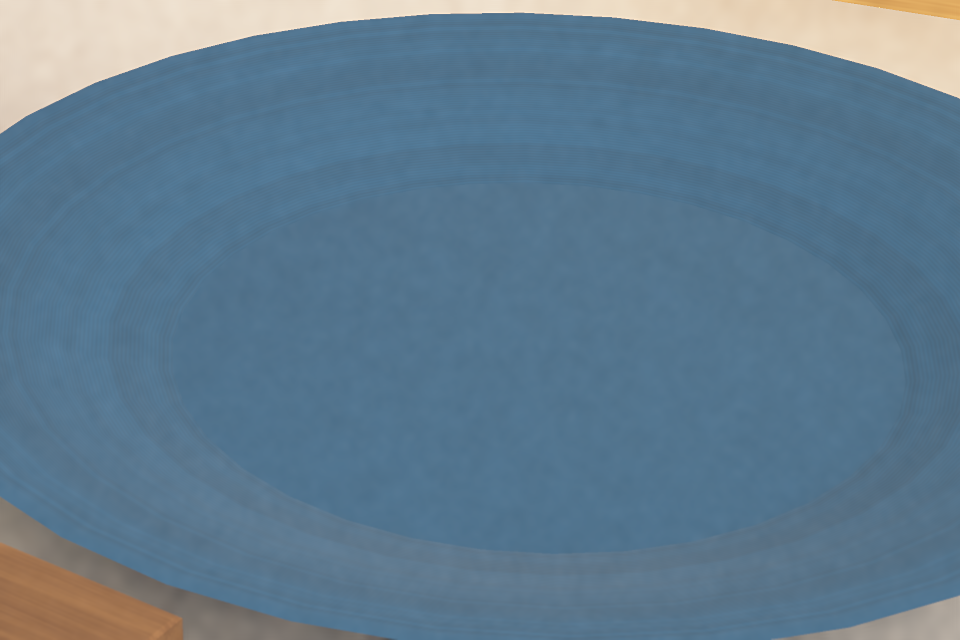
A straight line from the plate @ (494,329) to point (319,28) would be 0.111 m long.
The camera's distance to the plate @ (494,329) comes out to 0.478 m.
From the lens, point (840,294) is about 0.494 m away.
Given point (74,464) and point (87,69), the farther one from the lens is point (87,69).
